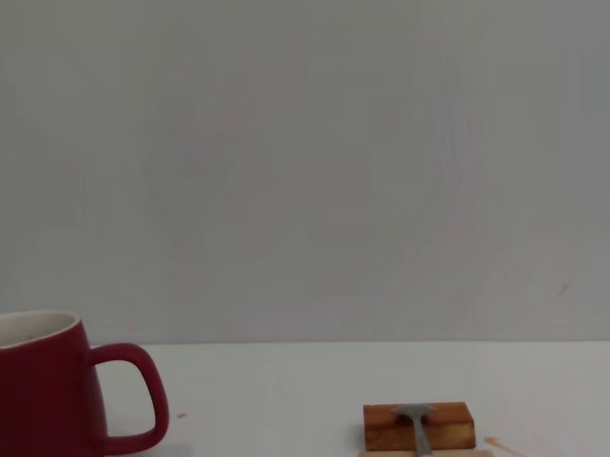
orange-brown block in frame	Yes.
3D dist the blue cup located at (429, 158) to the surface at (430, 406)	Can't see any blue cup.
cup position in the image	(53, 392)
